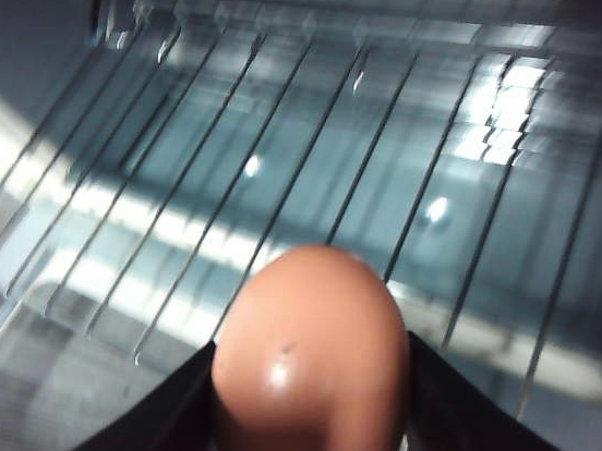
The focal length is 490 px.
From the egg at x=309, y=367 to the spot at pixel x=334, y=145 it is 17.7 centimetres.
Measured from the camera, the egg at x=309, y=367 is 9.0 centimetres away.
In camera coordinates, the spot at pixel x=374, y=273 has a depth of 11.0 centimetres.
